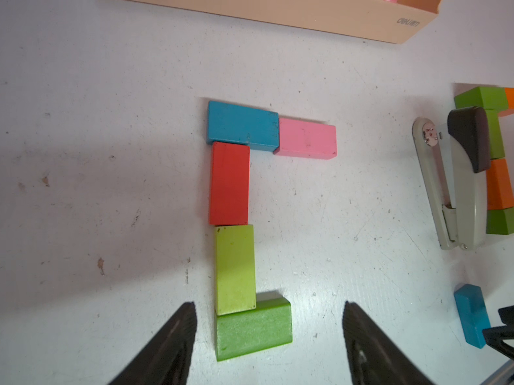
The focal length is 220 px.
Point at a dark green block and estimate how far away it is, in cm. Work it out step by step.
Pixel: (253, 331)
Edges: (215, 335), (291, 315)
Span in the image = sqrt((291 - 215)^2 + (335 - 315)^2) = 79 px
Real span: about 5.9 cm
Depth = focal length * real span / span in the image = 220 * 5.9 / 79 = 16.4 cm
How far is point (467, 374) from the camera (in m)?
0.26
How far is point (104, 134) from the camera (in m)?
0.15
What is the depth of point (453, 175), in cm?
23.8
